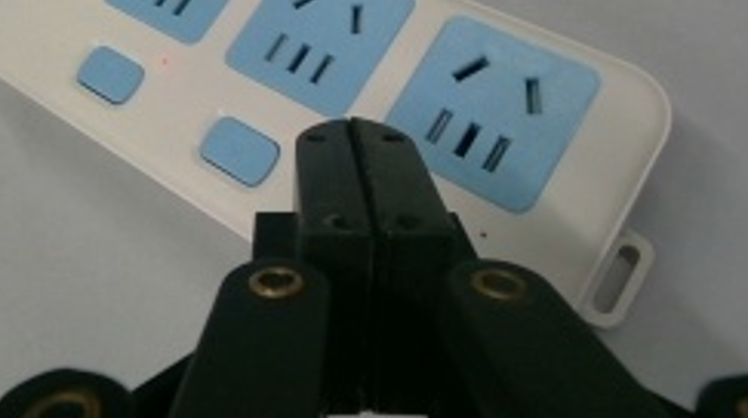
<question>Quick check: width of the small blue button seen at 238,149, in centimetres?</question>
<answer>1.1 cm</answer>
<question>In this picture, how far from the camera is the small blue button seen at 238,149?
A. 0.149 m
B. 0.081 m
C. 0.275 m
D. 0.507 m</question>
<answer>A</answer>
